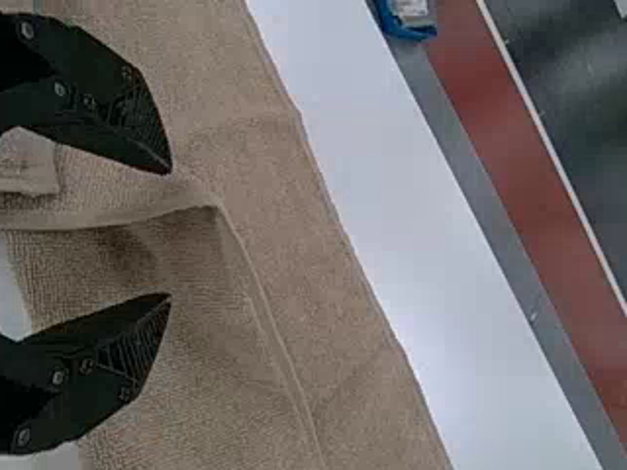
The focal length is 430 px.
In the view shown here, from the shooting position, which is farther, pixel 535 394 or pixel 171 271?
pixel 535 394

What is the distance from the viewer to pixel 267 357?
23.8 centimetres

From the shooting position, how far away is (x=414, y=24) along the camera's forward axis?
1840 mm

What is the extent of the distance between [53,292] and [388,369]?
0.22 metres

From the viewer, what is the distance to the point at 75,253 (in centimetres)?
20.8

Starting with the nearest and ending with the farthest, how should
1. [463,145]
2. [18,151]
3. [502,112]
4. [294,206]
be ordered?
[18,151] → [294,206] → [463,145] → [502,112]

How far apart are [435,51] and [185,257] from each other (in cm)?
218.7

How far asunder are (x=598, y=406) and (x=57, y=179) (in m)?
2.79

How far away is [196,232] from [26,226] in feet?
0.25

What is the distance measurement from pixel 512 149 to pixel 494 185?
0.38 m

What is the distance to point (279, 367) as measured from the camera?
9.49 inches

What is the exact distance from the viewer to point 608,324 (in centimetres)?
257.4

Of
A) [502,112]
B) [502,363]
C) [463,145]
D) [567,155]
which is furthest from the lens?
[567,155]

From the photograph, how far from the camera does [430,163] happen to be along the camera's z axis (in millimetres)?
408

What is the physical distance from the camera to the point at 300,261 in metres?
0.29

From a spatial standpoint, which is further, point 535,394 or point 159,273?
point 535,394

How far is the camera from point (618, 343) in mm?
2601

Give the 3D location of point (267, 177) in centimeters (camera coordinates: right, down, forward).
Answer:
(-3.1, -3.9, 28.8)

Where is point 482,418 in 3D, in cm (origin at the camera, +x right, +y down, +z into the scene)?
(14.9, 16.1, 36.7)

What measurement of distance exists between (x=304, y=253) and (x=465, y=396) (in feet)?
0.65

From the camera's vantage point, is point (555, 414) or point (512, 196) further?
point (512, 196)

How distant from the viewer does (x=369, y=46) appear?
0.40 m

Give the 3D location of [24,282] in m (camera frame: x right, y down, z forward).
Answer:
(-0.130, 0.022, 0.192)
